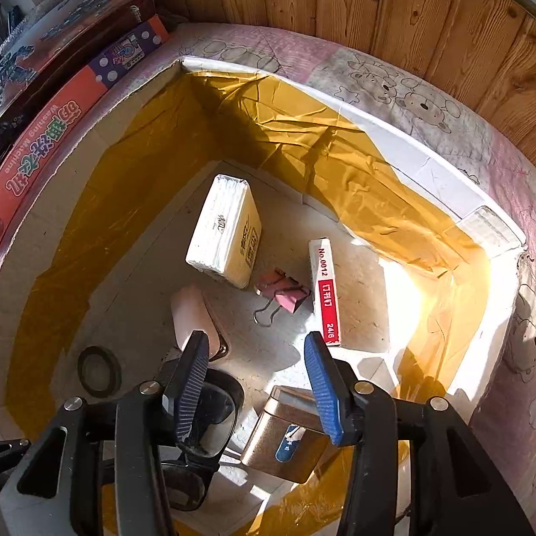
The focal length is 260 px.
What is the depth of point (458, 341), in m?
0.102
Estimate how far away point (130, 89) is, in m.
0.288
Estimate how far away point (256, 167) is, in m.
0.202
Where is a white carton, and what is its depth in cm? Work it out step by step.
Position in the image: (325, 305)
Edges: (319, 239), (329, 345)
Size in pixels = sqrt((329 - 319)^2 + (345 - 239)^2) = 106 px
Real size: about 6.7 cm
Depth = focal length * real size / size in pixels = 260 * 6.7 / 106 = 16.4 cm
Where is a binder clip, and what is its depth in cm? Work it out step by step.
Position in the image: (276, 285)
Edges: (254, 320), (292, 277)
Size in pixels = sqrt((292 - 254)^2 + (320 - 277)^2) = 57 px
Real size: about 4.3 cm
Depth = focal length * real size / size in pixels = 260 * 4.3 / 57 = 19.6 cm
